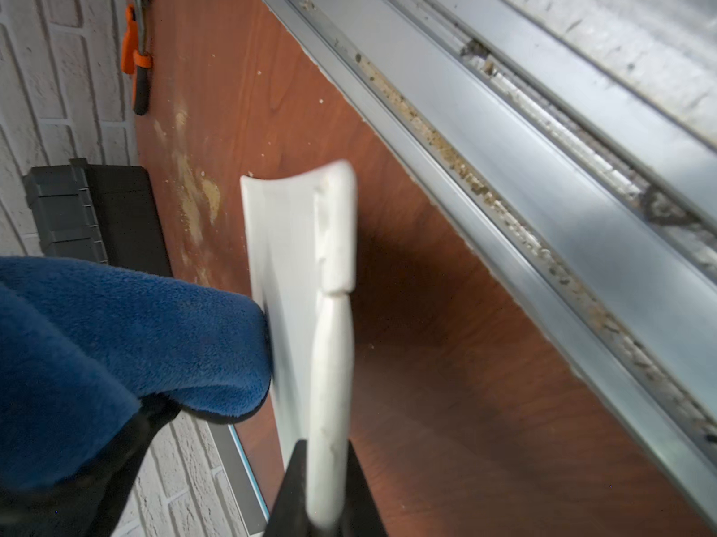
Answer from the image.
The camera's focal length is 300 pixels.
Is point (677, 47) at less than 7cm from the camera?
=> no
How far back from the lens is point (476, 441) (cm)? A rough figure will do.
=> The camera is 15cm from point (476, 441).
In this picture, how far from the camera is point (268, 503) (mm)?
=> Estimated at 429mm.
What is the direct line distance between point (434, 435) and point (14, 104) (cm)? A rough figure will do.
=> About 74cm.
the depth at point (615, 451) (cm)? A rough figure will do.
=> Point (615, 451) sits about 11cm away.
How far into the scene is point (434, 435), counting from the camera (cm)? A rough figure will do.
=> Close to 17cm.
